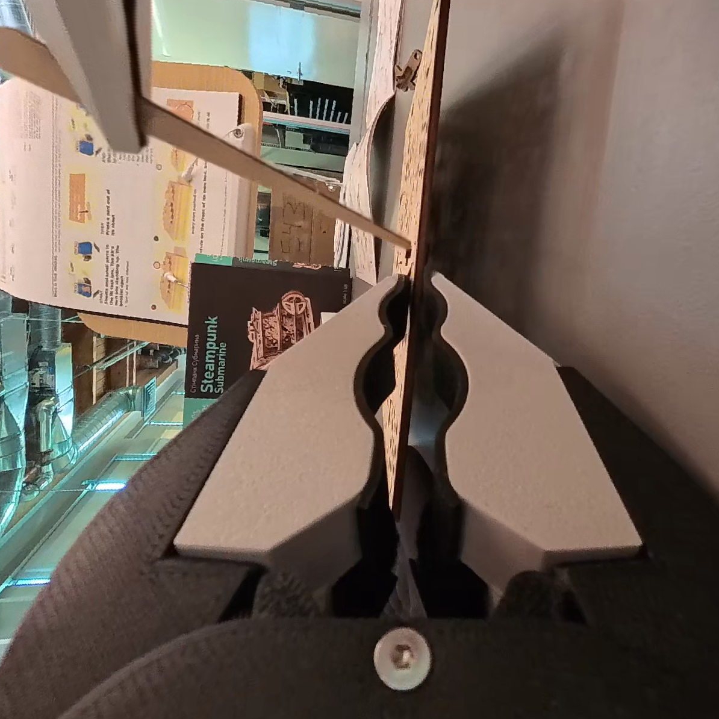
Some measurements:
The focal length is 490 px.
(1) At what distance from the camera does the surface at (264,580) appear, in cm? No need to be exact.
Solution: 7
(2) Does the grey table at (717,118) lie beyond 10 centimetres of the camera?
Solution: no
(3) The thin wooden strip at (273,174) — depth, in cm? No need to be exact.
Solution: 13
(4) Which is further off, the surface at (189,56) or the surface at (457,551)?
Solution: surface at (189,56)
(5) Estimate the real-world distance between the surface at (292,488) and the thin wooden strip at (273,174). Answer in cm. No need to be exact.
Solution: 9
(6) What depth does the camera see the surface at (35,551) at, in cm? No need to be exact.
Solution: 466
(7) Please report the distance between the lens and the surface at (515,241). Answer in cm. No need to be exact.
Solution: 14
